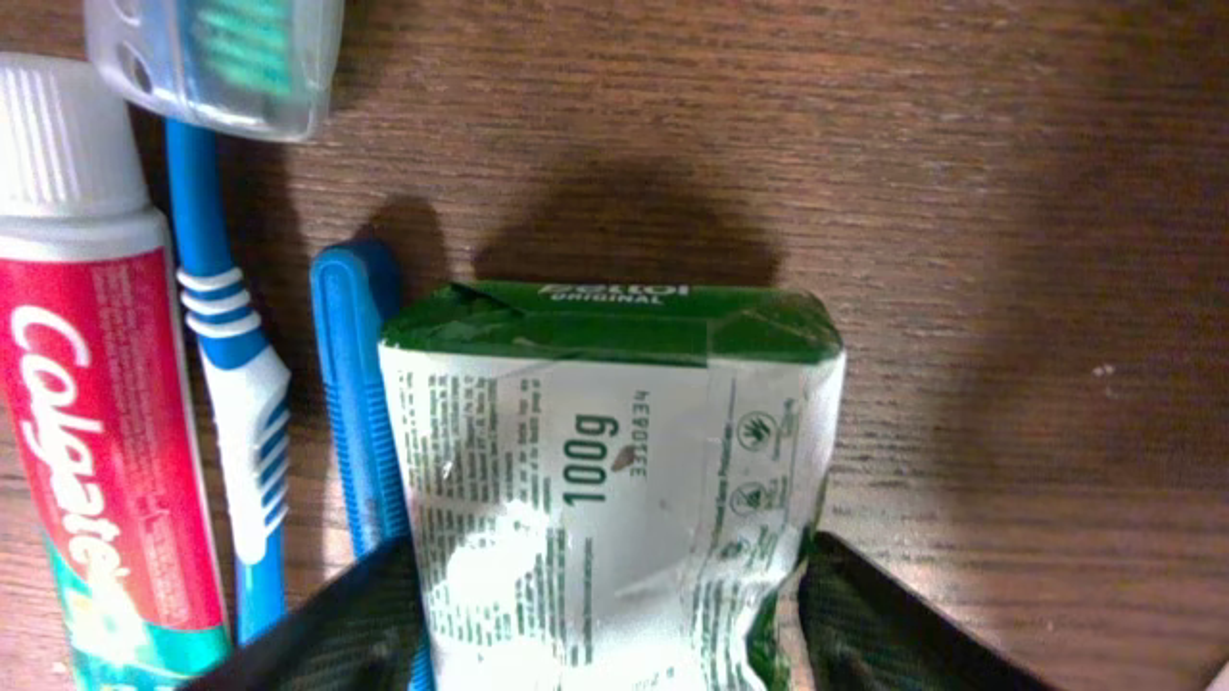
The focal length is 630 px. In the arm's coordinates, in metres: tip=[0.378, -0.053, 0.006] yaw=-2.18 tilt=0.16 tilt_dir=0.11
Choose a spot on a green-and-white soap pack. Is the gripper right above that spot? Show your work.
Green-and-white soap pack: pixel (615, 461)
Going straight down, the gripper lands at: (609, 567)
Offset right in the picture ≈ 0.002 m
Offset up in the picture ≈ 0.027 m
Picture right, in the arm's axes = (cos(yaw), sin(yaw)) = (cos(-2.18), sin(-2.18)) = (-0.572, -0.820)
Picture up, in the arm's axes = (-sin(yaw), cos(yaw)) = (0.820, -0.572)
Move = offset right × picture right + offset up × picture up = 0.002 × (-0.572, -0.820) + 0.027 × (0.820, -0.572) = (0.021, -0.017) m
Target = tip + move = (0.378, -0.053) + (0.021, -0.017) = (0.399, -0.070) m
Length of the move = √(0.021² + (-0.017)²) = 0.027 m
Lined up (within 0.02 m)? 0.027 ≥ 0.02, so no
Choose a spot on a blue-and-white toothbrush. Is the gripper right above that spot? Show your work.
Blue-and-white toothbrush: pixel (227, 365)
Going straight down, the gripper lands at: (609, 567)
Offset right in the picture ≈ -0.059 m
Offset up in the picture ≈ 0.029 m
Picture right, in the arm's axes = (cos(yaw), sin(yaw)) = (cos(-2.18), sin(-2.18)) = (-0.572, -0.820)
Picture up, in the arm's axes = (-sin(yaw), cos(yaw)) = (0.820, -0.572)
Move = offset right × picture right + offset up × picture up = -0.059 × (-0.572, -0.820) + 0.029 × (0.820, -0.572) = (0.058, 0.032) m
Target = tip + move = (0.378, -0.053) + (0.058, 0.032) = (0.436, -0.021) m
Length of the move = √(0.058² + 0.032²) = 0.066 m
Lined up (within 0.02 m)? 0.066 ≥ 0.02, so no
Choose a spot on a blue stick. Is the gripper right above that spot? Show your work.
Blue stick: pixel (358, 384)
Going straight down, the gripper lands at: (609, 567)
Offset right in the picture ≈ -0.039 m
Offset up in the picture ≈ 0.026 m
Picture right, in the arm's axes = (cos(yaw), sin(yaw)) = (cos(-2.18), sin(-2.18)) = (-0.572, -0.820)
Picture up, in the arm's axes = (-sin(yaw), cos(yaw)) = (0.820, -0.572)
Move = offset right × picture right + offset up × picture up = -0.039 × (-0.572, -0.820) + 0.026 × (0.820, -0.572) = (0.044, 0.017) m
Target = tip + move = (0.378, -0.053) + (0.044, 0.017) = (0.422, -0.036) m
Length of the move = √(0.044² + 0.017²) = 0.047 m
Lined up (within 0.02 m)? 0.047 ≥ 0.02, so no
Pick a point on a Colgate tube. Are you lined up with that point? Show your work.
Colgate tube: pixel (96, 423)
Going straight down, the gripper lands at: (609, 567)
Offset right in the picture ≈ -0.074 m
Offset up in the picture ≈ 0.023 m
Picture right, in the arm's axes = (cos(yaw), sin(yaw)) = (cos(-2.18), sin(-2.18)) = (-0.572, -0.820)
Picture up, in the arm's axes = (-sin(yaw), cos(yaw)) = (0.820, -0.572)
Move = offset right × picture right + offset up × picture up = -0.074 × (-0.572, -0.820) + 0.023 × (0.820, -0.572) = (0.061, 0.048) m
Target = tip + move = (0.378, -0.053) + (0.061, 0.048) = (0.439, -0.005) m
Length of the move = √(0.061² + 0.048²) = 0.078 m
Lined up (within 0.02 m)? 0.078 ≥ 0.02, so no
